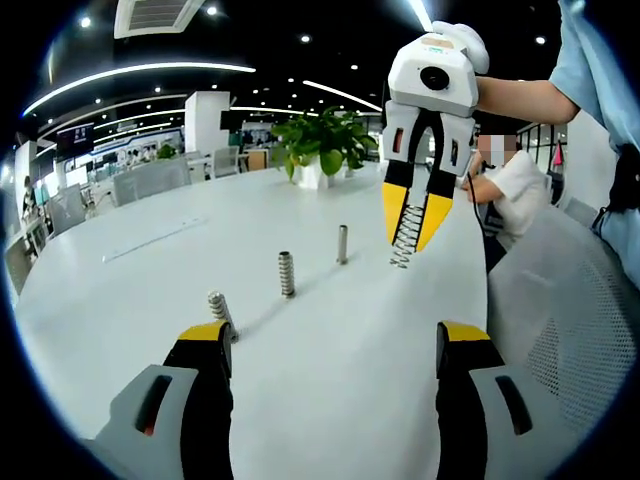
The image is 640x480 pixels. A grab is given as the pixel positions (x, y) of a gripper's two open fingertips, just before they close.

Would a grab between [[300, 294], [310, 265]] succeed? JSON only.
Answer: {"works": false, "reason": "slips"}

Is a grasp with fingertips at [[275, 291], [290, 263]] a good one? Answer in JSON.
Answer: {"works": true}

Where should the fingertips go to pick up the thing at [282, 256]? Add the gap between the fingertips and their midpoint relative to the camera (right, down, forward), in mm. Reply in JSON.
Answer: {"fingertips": [[265, 274], [310, 279]], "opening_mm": 54, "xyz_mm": [-47, 50, 233]}

